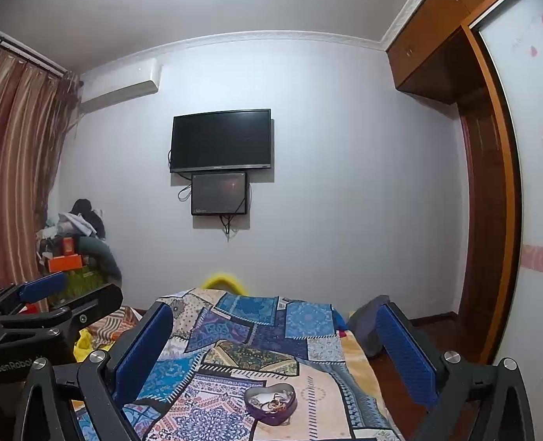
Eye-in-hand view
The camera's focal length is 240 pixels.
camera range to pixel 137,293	168.9 cm
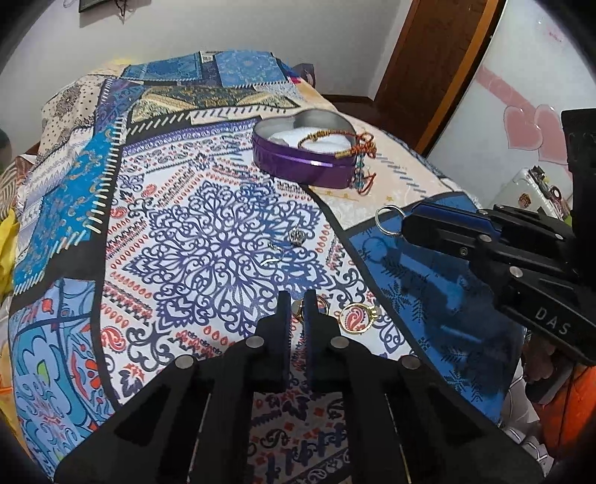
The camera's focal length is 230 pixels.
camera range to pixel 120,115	19.8 cm
